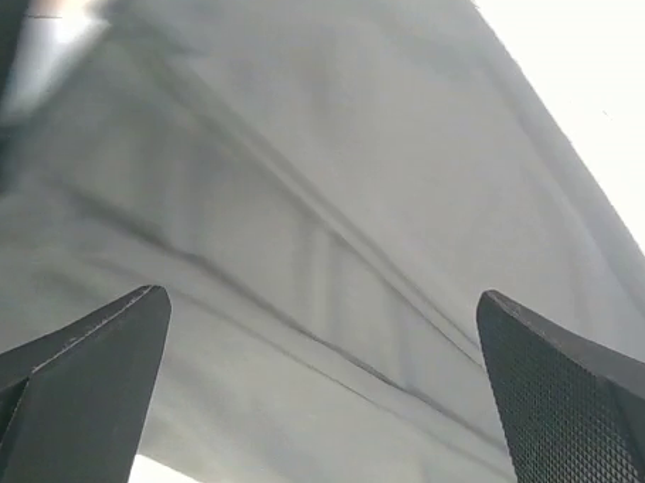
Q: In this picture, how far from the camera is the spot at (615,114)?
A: 0.292 m
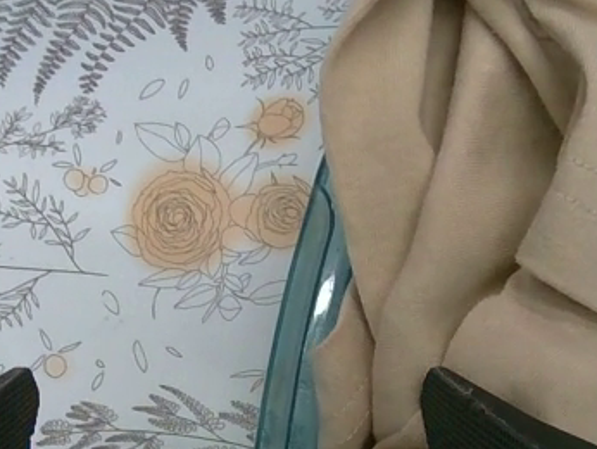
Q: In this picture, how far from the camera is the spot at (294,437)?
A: 0.168 m
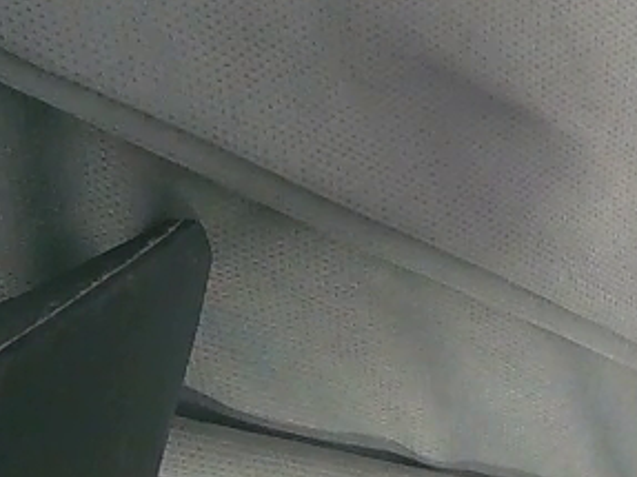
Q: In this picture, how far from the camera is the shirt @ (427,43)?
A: 0.149 m
